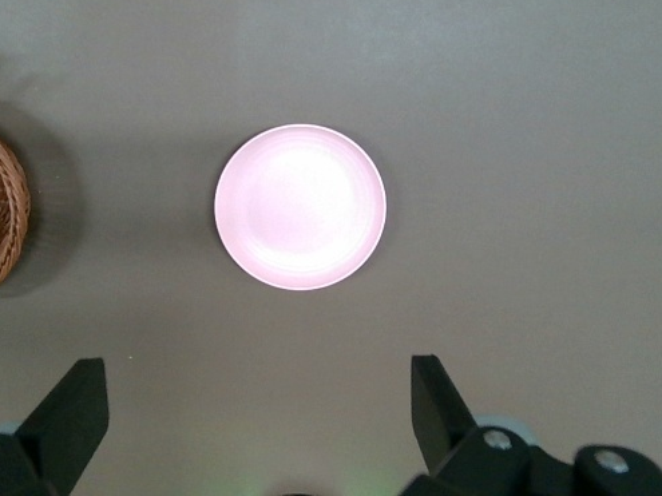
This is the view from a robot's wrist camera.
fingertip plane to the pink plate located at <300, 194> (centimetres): 43.7
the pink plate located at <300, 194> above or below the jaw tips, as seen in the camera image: above
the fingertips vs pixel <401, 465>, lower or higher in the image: higher
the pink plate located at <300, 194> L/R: right
